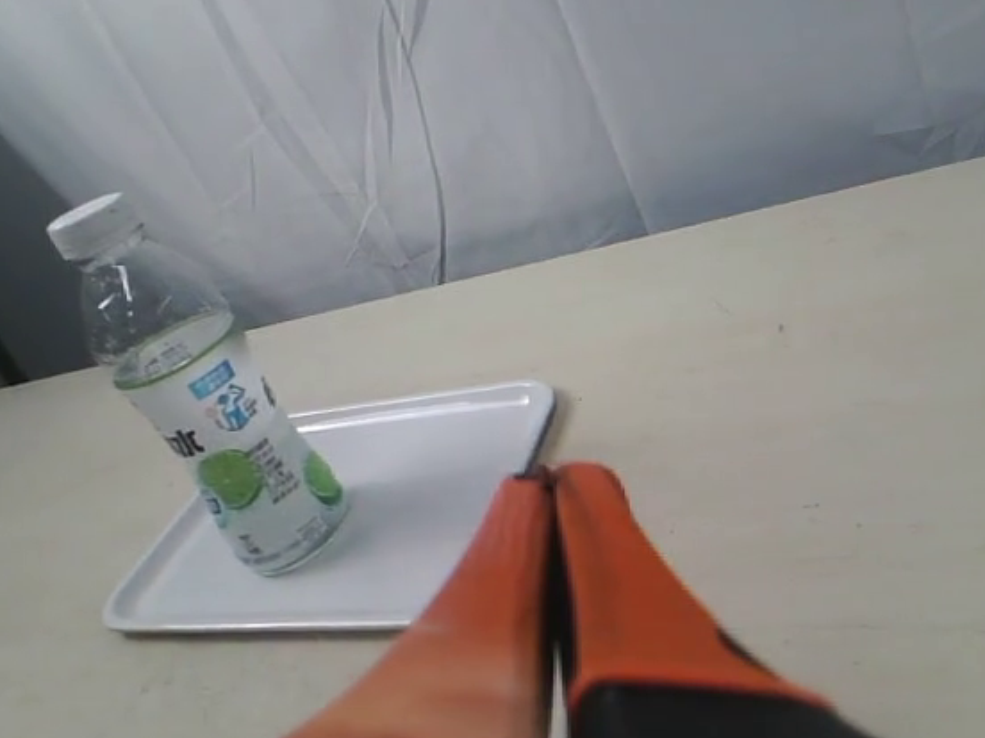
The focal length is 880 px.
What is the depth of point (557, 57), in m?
0.71
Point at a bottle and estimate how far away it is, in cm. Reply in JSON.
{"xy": [206, 421], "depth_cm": 46.7}
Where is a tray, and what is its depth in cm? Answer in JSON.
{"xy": [427, 491], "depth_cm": 53.4}
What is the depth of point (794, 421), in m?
0.47
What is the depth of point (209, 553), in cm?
56.6
